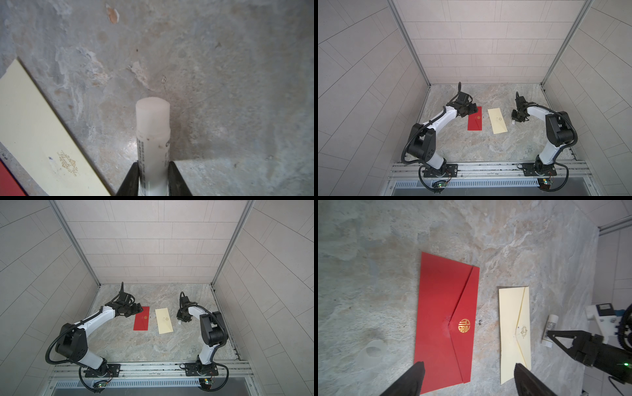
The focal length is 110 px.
How far are the tips of the gripper jaws from the cream envelope at (513, 327) in millimeters? Use a full sentence. The Euclidean distance from the gripper fingertips to the cream envelope at (513, 327) is 215 millimetres.
How far ahead, along the approach direction, is the red envelope at (443, 310) from the gripper fingers in millimeters? Use a full sentence. Looking down the gripper's axis, the fingertips are behind the red envelope at (443, 310) by 110 millimetres.
How far are the gripper fingertips from the white glue stick at (551, 328) in millimeters? Use a full sentence. The white glue stick at (551, 328) lies roughly 355 millimetres from the fingertips.
How far to the side of the end effector does the red envelope at (443, 310) lie in millimeters? Use a full sentence. The side offset from the fingertips to the red envelope at (443, 310) works out to 44 millimetres left.
